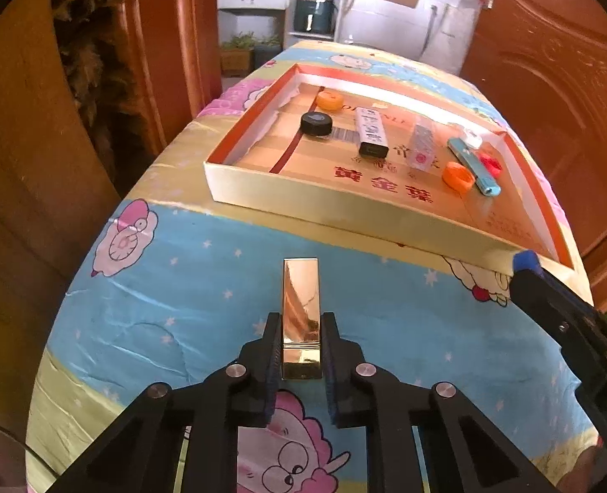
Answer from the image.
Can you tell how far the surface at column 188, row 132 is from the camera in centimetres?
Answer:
22.0
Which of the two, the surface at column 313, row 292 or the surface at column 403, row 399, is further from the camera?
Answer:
surface at column 313, row 292
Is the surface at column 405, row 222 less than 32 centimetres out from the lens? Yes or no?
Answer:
yes
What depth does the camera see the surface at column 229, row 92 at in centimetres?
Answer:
27.9
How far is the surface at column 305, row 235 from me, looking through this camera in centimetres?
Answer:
15.9
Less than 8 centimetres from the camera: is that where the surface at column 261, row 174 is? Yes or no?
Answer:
no
